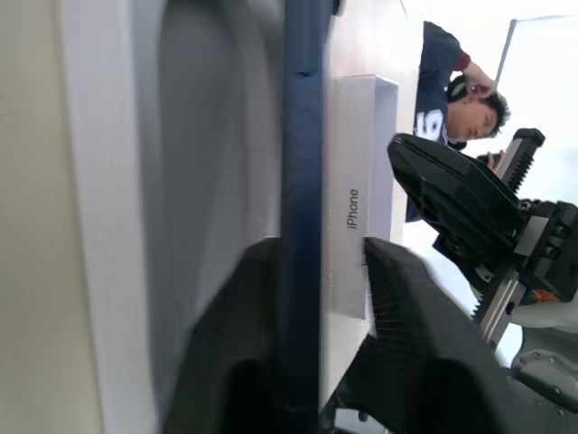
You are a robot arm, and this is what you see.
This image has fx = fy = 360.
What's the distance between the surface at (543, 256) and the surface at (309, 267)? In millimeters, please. 121 mm
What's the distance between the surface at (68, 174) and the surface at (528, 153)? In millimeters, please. 189 mm
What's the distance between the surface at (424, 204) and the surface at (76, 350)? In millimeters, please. 129 mm
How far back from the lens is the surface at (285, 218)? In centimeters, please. 7.2 cm
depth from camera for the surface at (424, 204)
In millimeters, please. 146 mm
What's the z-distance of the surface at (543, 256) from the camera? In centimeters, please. 14.1 cm
